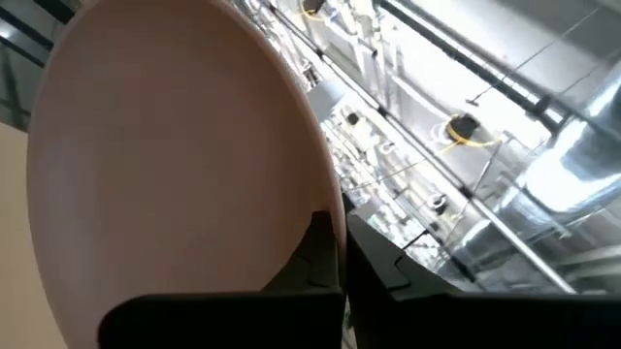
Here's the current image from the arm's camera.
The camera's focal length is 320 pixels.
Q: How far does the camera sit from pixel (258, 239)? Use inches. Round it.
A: 5 inches
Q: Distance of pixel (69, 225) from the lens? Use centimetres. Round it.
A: 17 centimetres
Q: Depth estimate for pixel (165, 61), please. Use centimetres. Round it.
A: 13 centimetres
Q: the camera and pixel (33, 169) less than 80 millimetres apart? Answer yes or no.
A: no
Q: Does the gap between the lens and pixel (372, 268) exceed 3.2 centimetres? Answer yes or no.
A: yes
